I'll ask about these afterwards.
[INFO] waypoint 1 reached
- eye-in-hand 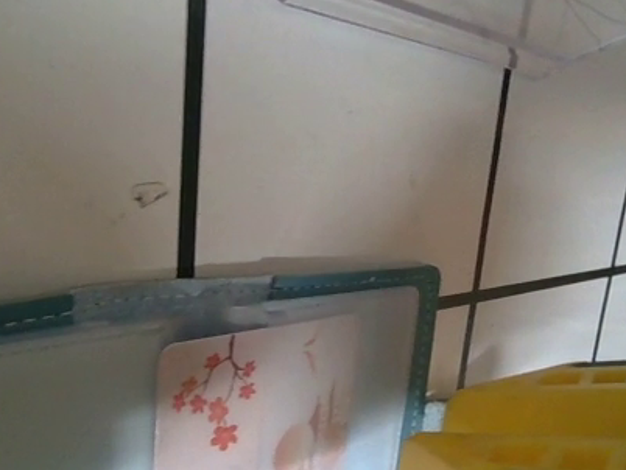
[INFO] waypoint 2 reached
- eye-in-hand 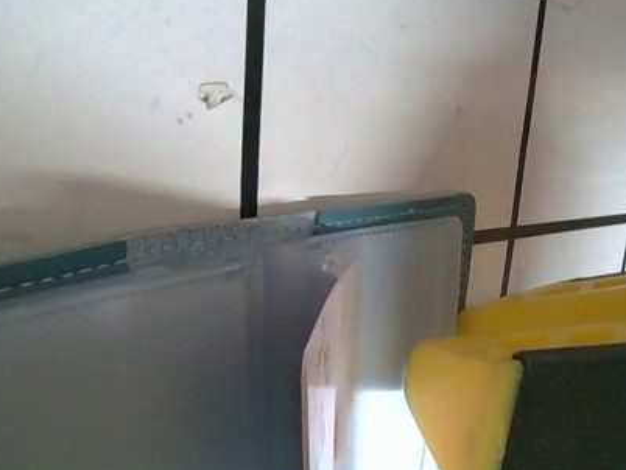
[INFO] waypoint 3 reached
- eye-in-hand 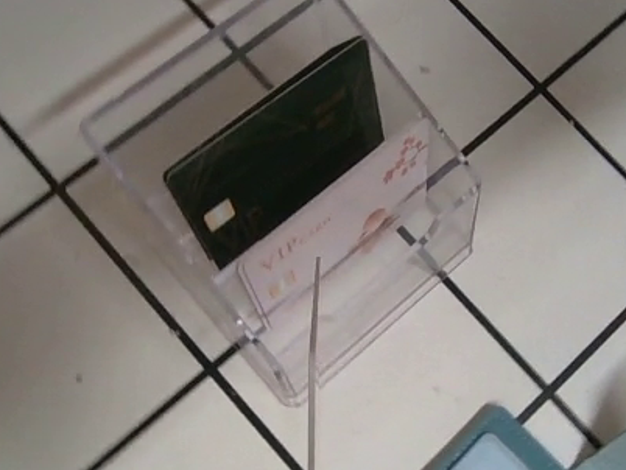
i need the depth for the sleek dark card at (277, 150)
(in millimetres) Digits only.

224

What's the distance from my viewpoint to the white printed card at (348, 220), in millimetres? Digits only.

230

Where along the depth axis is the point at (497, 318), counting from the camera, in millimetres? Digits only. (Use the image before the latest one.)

159

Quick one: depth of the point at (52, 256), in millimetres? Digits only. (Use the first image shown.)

97

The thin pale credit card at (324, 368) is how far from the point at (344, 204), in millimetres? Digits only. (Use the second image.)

34

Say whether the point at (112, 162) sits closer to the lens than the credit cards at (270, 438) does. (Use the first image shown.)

yes

